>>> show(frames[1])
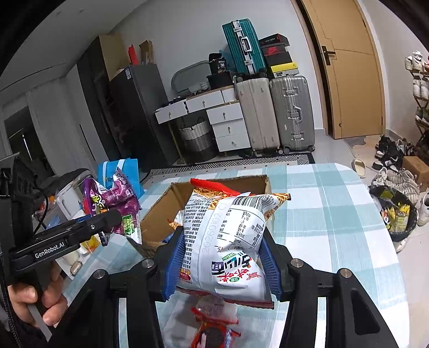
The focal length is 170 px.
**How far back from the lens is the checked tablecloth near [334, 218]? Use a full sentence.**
The distance from the camera to the checked tablecloth near [334, 218] is 0.9 feet.

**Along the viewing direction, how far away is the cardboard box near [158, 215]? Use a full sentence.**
In camera coordinates, the cardboard box near [158, 215] has a depth of 1.1 feet.

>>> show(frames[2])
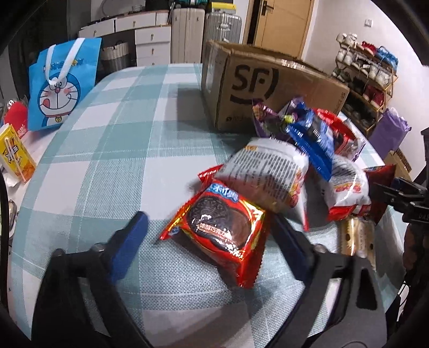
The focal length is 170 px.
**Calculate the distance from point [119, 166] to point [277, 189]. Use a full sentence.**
distance from point [119, 166] to point [277, 189] is roughly 0.6 feet

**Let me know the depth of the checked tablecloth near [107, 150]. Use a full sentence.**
The z-distance from the camera to the checked tablecloth near [107, 150] is 0.7 feet.

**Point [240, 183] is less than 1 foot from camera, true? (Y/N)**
Y

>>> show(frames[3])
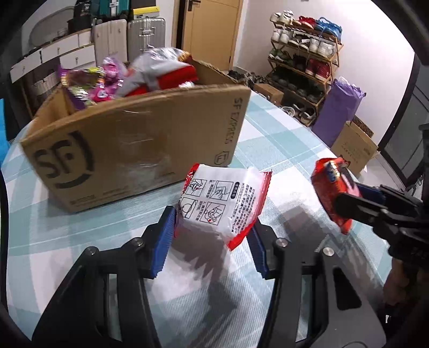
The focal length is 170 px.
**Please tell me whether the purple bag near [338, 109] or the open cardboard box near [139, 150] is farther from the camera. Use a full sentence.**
Of the purple bag near [338, 109] and the open cardboard box near [139, 150], the camera is farther from the purple bag.

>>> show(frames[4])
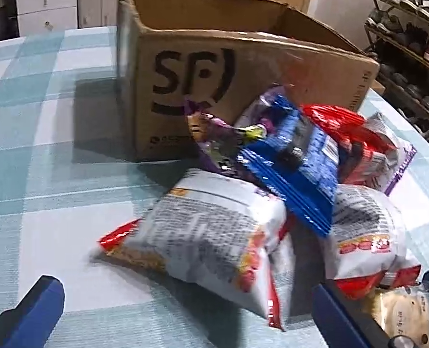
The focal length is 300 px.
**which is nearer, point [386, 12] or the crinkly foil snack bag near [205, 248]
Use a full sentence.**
Comparing point [386, 12] with the crinkly foil snack bag near [205, 248], the nearer to the camera is the crinkly foil snack bag near [205, 248].

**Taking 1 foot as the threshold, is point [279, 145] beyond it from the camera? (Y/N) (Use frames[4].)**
N

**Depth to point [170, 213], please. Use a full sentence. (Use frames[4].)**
The estimated depth of point [170, 213] from the camera is 0.6 feet.

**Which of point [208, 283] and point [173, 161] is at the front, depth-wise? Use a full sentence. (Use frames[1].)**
Looking at point [208, 283] and point [173, 161], the camera sits closer to point [208, 283].

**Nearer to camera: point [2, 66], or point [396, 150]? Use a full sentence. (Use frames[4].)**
Checking point [2, 66] against point [396, 150], the one with less depth is point [396, 150].

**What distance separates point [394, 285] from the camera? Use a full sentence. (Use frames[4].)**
Seen from the camera, point [394, 285] lies at a depth of 0.6 feet.

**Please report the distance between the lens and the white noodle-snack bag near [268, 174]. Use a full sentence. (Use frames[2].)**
The estimated depth of the white noodle-snack bag near [268, 174] from the camera is 0.5 feet.

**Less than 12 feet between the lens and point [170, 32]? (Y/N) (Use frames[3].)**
Y

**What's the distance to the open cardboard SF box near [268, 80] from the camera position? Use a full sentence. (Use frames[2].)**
By my estimate, the open cardboard SF box near [268, 80] is 0.6 feet from the camera.

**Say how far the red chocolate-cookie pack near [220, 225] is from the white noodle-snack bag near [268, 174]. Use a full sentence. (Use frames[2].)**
The real-world distance between the red chocolate-cookie pack near [220, 225] and the white noodle-snack bag near [268, 174] is approximately 0.2 feet.

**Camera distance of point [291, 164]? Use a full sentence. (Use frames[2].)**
By my estimate, point [291, 164] is 0.5 feet from the camera.

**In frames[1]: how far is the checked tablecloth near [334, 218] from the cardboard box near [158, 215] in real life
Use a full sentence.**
The direct distance between the cardboard box near [158, 215] and the checked tablecloth near [334, 218] works out to 1.2 feet.

